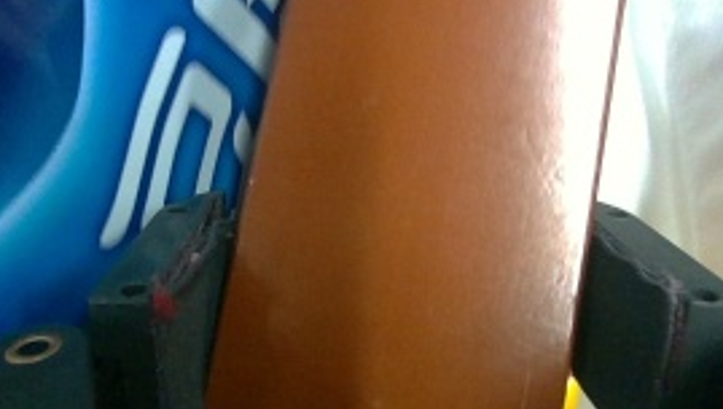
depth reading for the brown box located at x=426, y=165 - 9 cm
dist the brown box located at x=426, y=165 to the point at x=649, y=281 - 3 cm
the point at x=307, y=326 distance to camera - 8 cm
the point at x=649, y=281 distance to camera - 7 cm
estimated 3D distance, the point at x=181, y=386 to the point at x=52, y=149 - 4 cm
